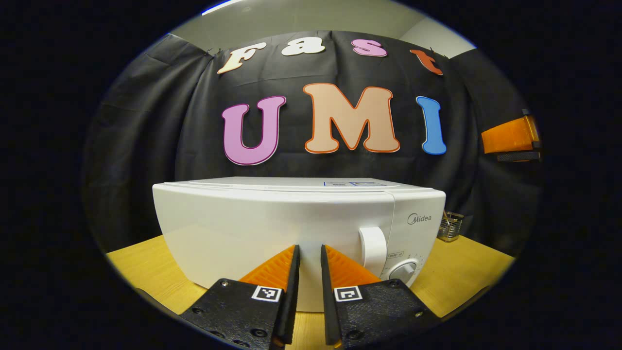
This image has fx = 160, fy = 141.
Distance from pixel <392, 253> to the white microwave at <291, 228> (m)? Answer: 0.109 m.
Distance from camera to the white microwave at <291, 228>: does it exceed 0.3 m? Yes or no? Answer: No.
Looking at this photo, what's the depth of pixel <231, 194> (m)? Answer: 0.136 m.
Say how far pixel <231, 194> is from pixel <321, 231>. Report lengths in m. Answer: 0.095 m.
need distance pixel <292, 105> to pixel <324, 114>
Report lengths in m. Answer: 0.128 m.
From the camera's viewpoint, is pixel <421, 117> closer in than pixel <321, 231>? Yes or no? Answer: No.
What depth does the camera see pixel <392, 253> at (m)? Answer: 0.128 m.
